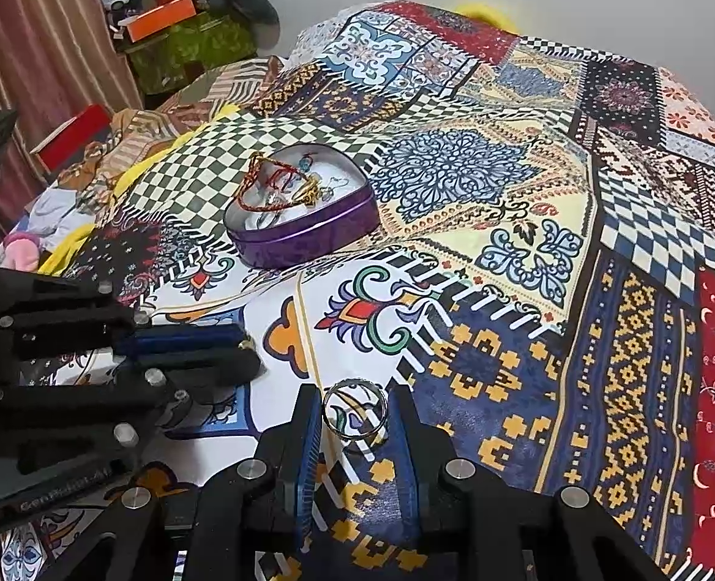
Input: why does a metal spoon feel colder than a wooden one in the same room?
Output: Metal conducts heat away from your hand faster than wood does.
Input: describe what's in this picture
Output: A black gripper holds a ring over a patchwork-patterned bedspread, with an open purple tin of jewelry behind it and another black gripper arm at the left.
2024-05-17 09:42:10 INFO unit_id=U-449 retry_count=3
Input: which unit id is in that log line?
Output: U-449
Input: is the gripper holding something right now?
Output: Yes, there's a ring pinched between its jaws.
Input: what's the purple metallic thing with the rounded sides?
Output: It's an open tin with jewelry inside.
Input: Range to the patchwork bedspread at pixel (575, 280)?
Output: Approx. 7.1 in.
